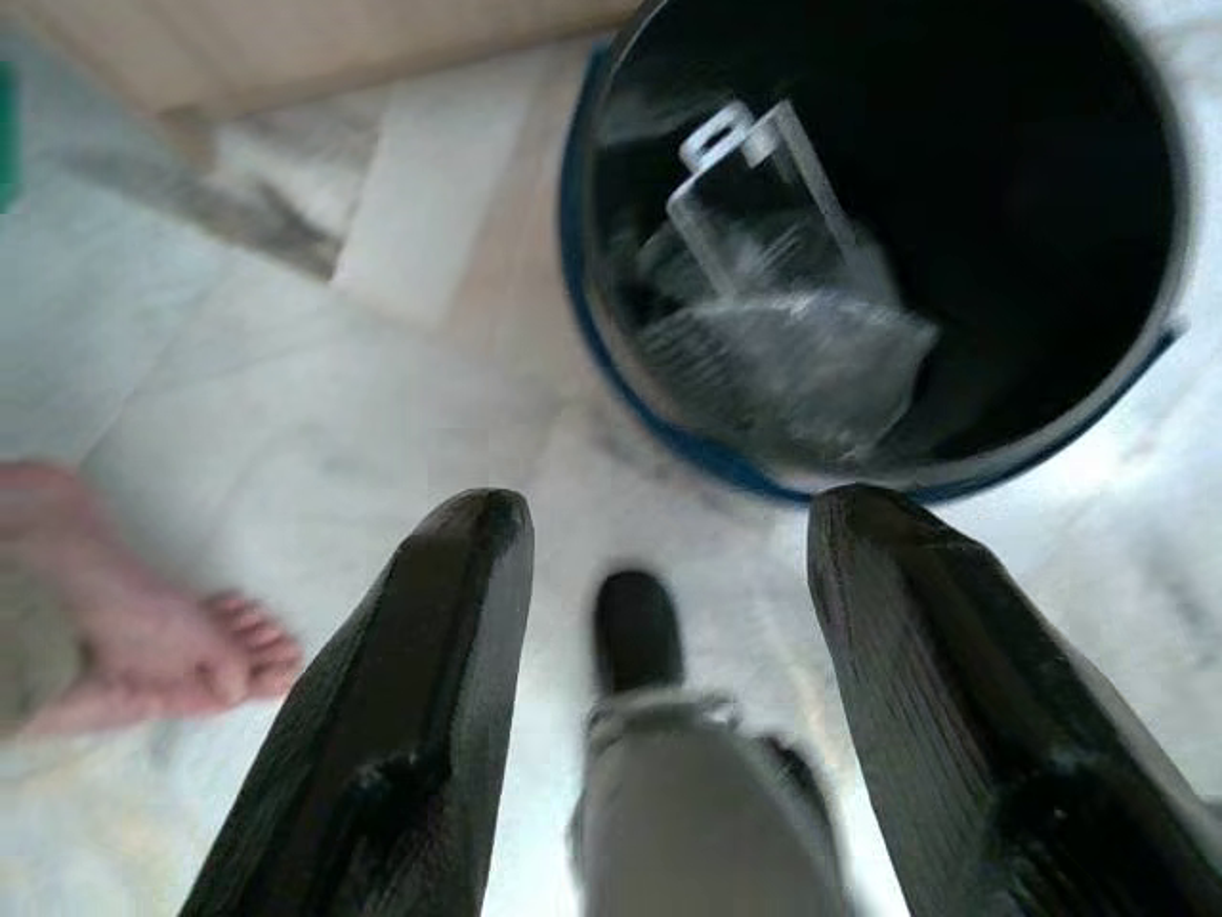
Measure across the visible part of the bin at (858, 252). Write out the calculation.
Real size ≈ 29.6 cm
Edge pixels: (562, 252), (1186, 252)
Apparent size = 1186 − 562 = 624 px
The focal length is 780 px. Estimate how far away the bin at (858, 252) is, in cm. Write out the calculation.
Depth = focal length × real size ÷ apparent size = 780 × 29.6 ÷ 624 = 37.0 cm
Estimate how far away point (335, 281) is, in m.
0.68
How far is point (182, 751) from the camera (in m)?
0.61
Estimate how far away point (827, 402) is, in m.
0.50
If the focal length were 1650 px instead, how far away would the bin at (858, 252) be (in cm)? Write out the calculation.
Depth = focal length × real size ÷ apparent size = 1650 × 29.6 ÷ 624 = 78.3 cm
